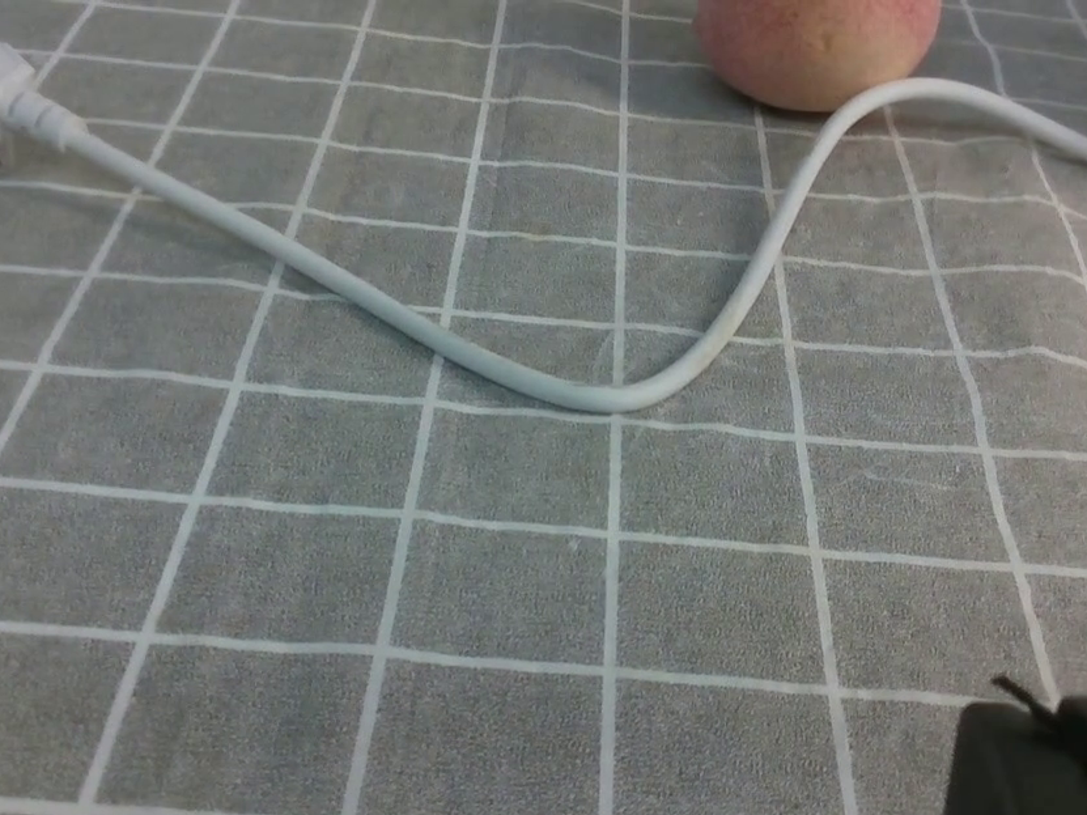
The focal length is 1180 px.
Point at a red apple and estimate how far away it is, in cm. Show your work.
Location: (797, 50)
Endpoints: (707, 56), (922, 56)
Apparent span = 922 - 707 = 215 px
Actual span ≈ 7.2 cm
Depth = focal length * actual span / apparent span = 1180 * 7.2 / 215 = 39.5 cm
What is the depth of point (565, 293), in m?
0.339
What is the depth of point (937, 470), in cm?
30.4
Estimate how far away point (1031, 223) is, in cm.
38.5
